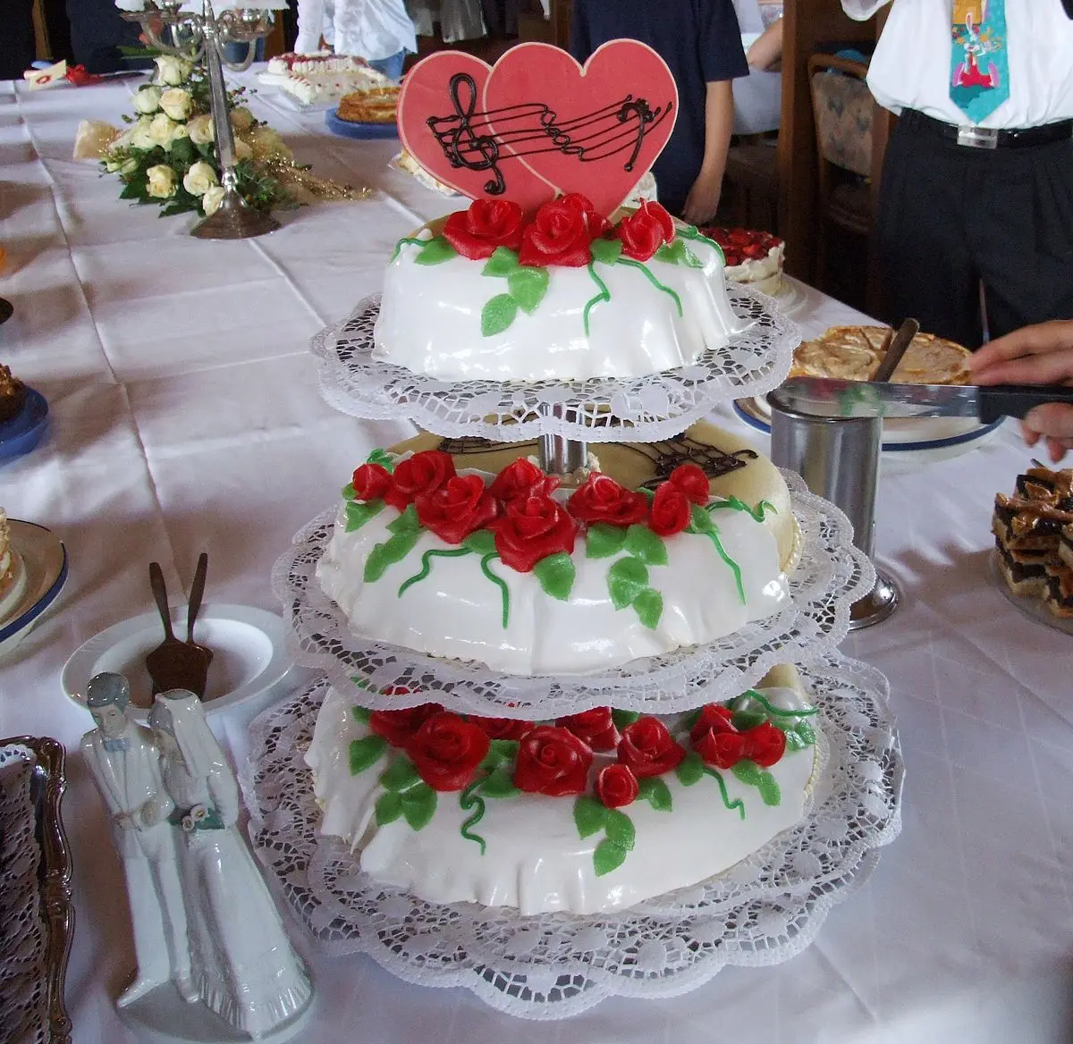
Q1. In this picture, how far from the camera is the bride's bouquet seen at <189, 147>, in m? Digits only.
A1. 2.72

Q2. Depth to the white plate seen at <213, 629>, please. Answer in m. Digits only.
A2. 1.40

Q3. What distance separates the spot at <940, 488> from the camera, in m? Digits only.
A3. 1.61

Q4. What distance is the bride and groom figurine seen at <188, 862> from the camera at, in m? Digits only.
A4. 1.03

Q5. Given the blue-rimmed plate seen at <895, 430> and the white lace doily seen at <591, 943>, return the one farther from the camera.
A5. blue-rimmed plate

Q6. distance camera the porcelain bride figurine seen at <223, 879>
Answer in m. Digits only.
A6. 1.03

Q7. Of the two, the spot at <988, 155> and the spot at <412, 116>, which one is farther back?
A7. spot at <988, 155>

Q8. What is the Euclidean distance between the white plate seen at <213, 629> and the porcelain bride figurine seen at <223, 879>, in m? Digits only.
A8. 0.40

